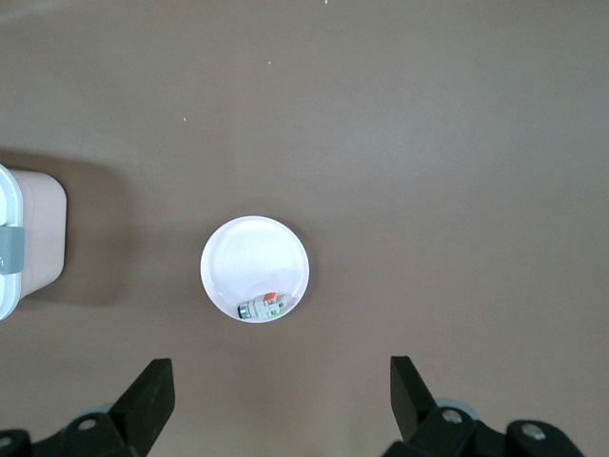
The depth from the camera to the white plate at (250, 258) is 63.4 cm.
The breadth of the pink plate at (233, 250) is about 18.6 cm.
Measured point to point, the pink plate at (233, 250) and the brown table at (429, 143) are 37.3 cm apart.
